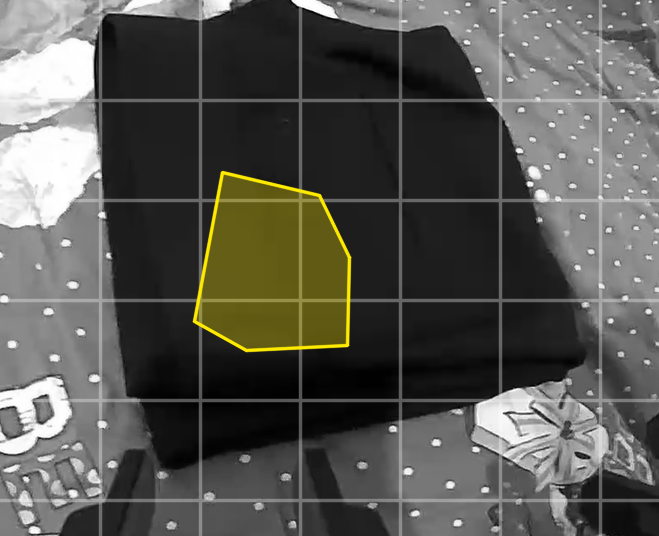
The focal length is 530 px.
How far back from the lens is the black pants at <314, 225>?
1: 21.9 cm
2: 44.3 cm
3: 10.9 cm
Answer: 1
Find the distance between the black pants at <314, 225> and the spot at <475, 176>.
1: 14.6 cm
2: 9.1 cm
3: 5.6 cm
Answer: 2
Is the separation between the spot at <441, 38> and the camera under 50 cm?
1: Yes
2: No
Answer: 1
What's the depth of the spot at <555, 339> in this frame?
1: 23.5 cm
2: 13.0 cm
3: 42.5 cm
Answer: 1
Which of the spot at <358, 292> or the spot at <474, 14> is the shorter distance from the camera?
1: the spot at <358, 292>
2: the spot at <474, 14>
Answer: 1
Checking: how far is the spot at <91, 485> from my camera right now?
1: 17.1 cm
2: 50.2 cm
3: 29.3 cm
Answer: 1
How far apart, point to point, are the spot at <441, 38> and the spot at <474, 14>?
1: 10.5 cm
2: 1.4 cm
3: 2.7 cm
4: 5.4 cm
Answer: 1
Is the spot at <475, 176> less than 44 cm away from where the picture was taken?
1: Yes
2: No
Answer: 1
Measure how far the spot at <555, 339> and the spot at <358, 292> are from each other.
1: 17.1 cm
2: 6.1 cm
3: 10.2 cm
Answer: 3
